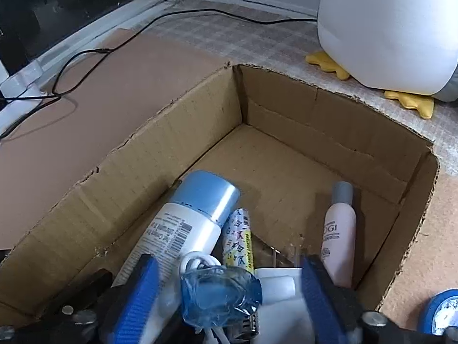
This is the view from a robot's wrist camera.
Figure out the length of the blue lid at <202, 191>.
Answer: 1.5 inches
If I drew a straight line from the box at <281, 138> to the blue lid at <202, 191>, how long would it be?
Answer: 3.5 inches
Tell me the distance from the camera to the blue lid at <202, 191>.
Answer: 7.3 inches
